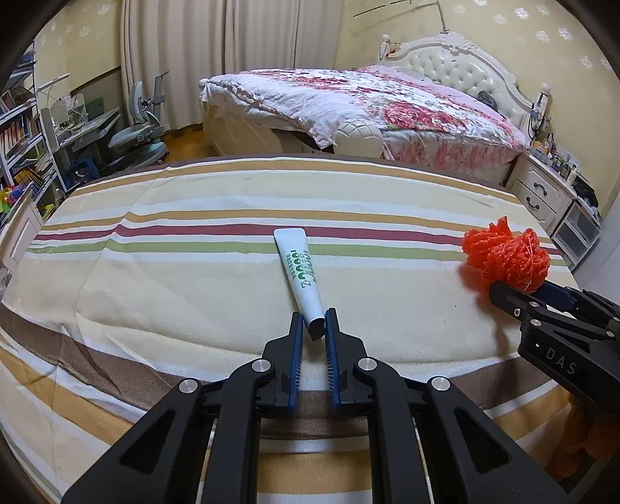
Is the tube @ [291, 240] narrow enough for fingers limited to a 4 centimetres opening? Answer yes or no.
Yes.
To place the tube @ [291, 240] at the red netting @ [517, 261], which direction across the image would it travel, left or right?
Right.
